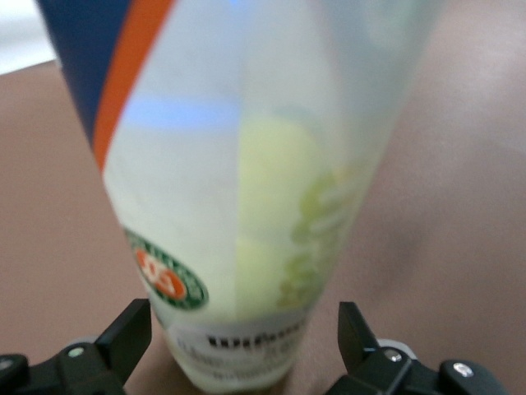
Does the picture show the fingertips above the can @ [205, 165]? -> no
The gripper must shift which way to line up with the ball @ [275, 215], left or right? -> right
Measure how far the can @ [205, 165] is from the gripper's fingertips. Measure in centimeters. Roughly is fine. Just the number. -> 12
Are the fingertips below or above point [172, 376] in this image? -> above
